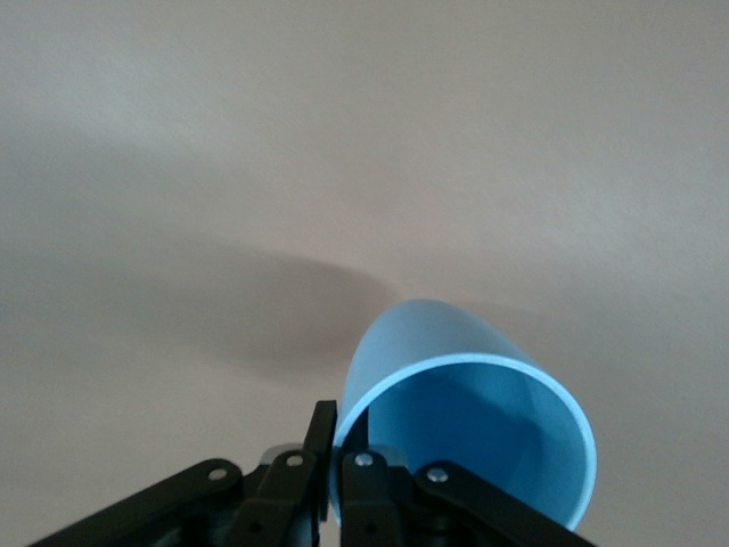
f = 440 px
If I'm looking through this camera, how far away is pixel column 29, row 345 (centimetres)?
27.0 centimetres
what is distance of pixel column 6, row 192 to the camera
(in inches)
10.0 inches
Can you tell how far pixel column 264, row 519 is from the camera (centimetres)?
9.0 centimetres
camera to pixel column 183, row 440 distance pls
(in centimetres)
28.5 centimetres
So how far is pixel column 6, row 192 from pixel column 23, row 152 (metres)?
0.026 metres
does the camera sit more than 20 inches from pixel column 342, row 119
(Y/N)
N
